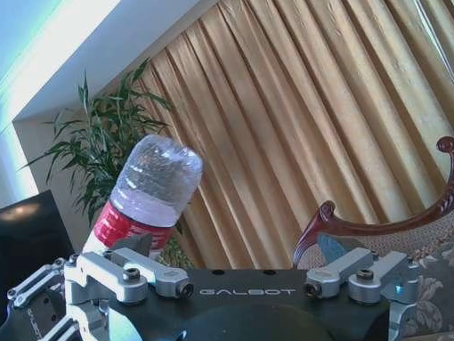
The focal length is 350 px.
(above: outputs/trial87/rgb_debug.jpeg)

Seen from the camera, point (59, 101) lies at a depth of 255 centimetres.
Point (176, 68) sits 263 centimetres from the camera.
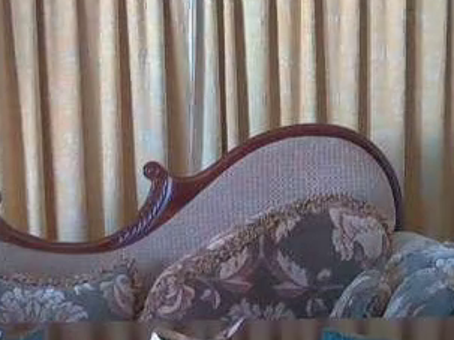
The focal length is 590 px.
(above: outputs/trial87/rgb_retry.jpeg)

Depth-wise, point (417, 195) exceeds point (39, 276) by 76 centimetres.
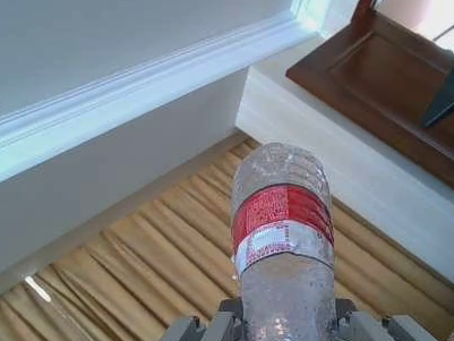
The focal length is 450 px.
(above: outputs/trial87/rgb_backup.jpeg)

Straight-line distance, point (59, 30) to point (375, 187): 160 centimetres.
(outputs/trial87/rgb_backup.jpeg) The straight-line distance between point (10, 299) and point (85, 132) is 94 centimetres.
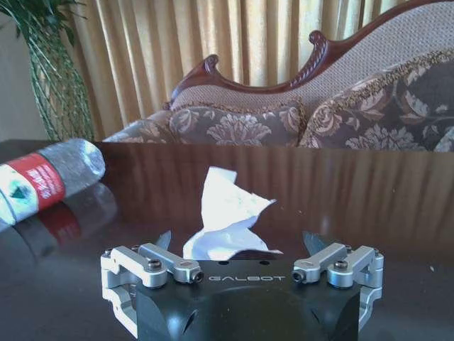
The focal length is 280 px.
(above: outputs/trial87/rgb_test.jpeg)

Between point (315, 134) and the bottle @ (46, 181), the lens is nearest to the bottle @ (46, 181).
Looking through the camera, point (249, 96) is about 154 centimetres away.
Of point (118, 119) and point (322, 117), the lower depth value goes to point (322, 117).
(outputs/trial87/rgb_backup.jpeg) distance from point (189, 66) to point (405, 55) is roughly 117 centimetres
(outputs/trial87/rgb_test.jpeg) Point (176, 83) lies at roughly 226 centimetres from the camera.
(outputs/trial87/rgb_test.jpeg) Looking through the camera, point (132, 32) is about 215 centimetres away.
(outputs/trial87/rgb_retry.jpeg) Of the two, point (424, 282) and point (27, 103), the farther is point (27, 103).
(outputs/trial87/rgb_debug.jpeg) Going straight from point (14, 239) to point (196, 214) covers 125 centimetres.
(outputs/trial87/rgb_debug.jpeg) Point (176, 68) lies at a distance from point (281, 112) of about 91 centimetres.
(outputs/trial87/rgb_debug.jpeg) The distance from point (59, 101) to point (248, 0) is 155 centimetres.
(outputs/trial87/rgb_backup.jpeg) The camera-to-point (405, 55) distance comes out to 242 centimetres.
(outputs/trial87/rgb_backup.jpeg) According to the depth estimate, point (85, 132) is 187 centimetres from the camera.
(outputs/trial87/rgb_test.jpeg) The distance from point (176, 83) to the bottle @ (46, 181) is 211 centimetres.
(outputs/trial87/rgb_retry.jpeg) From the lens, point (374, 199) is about 192 centimetres away.
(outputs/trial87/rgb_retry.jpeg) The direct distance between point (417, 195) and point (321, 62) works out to 69 centimetres.
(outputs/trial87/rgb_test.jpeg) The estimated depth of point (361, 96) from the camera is 119 centimetres.
